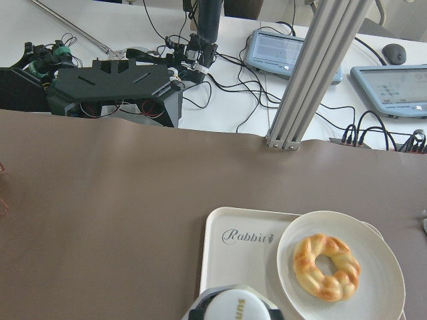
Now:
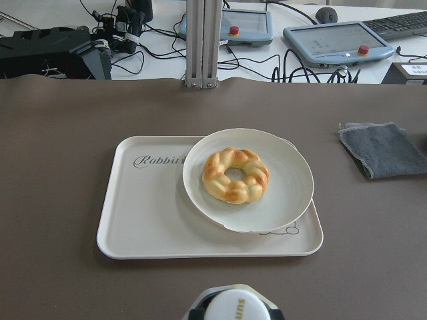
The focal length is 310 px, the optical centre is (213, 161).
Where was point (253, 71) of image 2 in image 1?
[321, 116]
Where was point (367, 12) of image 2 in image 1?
out of view
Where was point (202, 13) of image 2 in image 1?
[305, 88]
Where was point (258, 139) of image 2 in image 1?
[346, 223]
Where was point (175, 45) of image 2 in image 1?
[240, 76]
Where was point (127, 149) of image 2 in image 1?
[215, 220]
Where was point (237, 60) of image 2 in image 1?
hidden
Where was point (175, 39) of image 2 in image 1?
[240, 67]
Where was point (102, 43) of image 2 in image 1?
[173, 73]
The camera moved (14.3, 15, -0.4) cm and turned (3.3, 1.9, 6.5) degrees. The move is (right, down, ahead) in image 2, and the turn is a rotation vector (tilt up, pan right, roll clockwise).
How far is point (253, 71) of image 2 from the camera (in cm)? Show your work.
Match in image 1: (321, 116)
Lens distortion: small
Without the rotation = (321, 116) rotated by (-3.3, -1.9, -6.5) degrees = (304, 123)
Disparity in y = 123 − 71 = 52 px
Pixels from centre = 123 − 161 = -38 px
Depth = (focal length × move down − pixels from centre × move ahead) ÷ disparity = (310 × 15 − (-38) × (-0.4)) ÷ 52 = (4650 − 15.2) ÷ 52 = 4634.8 ÷ 52 = 89.1 cm
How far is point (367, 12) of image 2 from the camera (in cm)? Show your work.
Match in image 1: out of view, so can't triangulate
Depth ≈ 122.5 cm
